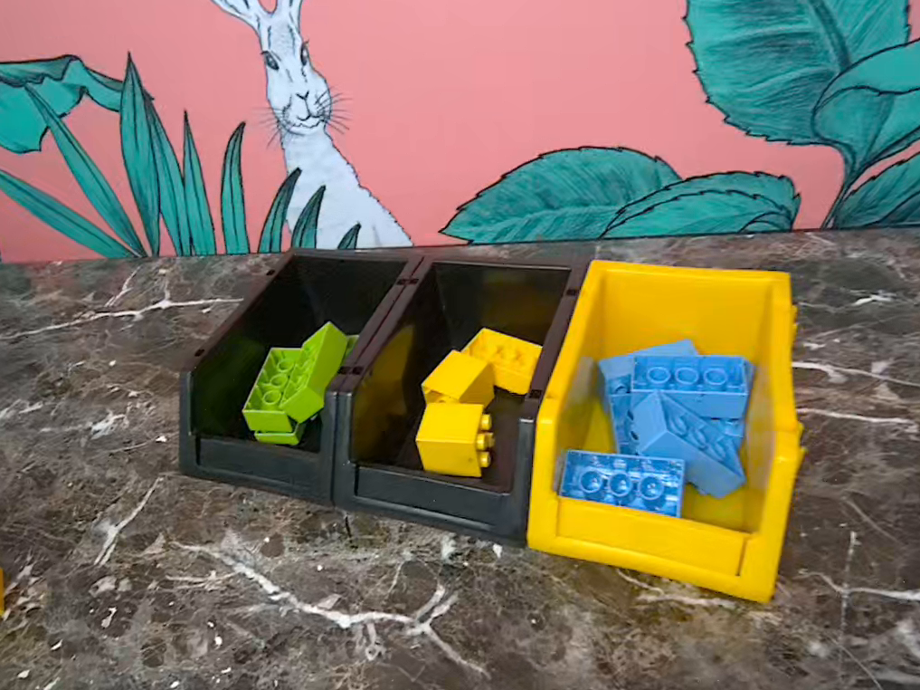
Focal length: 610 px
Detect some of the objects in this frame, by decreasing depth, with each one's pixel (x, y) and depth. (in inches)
1. black bin: [292, 298], 19.0 in
2. black bin: [442, 303], 17.9 in
3. yellow toy block: [513, 360], 17.1 in
4. green toy block: [289, 388], 16.7 in
5. yellow toy block: [460, 377], 16.2 in
6. blue toy block: [616, 371], 15.4 in
7. yellow toy block: [455, 438], 14.8 in
8. blue toy block: [708, 387], 13.9 in
9. blue toy block: [637, 483], 12.8 in
10. blue toy block: [662, 426], 12.6 in
11. yellow bin: [733, 544], 11.5 in

